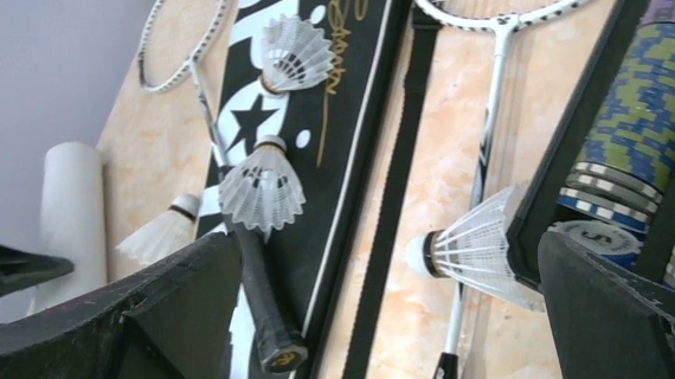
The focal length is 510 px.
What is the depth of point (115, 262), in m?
0.577
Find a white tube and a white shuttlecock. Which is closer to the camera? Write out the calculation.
White tube: pixel (72, 216), depth ~ 58.6 cm
White shuttlecock: pixel (164, 235), depth ~ 47.0 cm
Comparison: 47.0 < 58.6
Answer: white shuttlecock
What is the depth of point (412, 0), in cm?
41.6
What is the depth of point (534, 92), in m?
0.322
